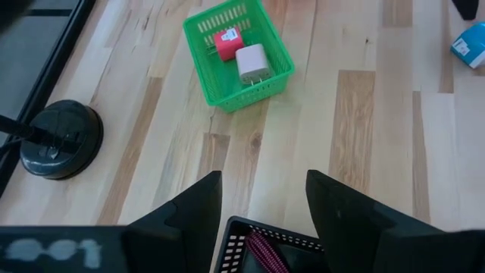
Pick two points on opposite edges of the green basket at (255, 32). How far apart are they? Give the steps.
Actual span ≈ 11.3 cm
Edges: (196, 69), (278, 37)
Apparent span = √((278 − 196)² + (69 − 37)²) = 88 px
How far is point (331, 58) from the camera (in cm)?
34.9
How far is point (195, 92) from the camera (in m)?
0.380
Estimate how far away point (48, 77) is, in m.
0.446
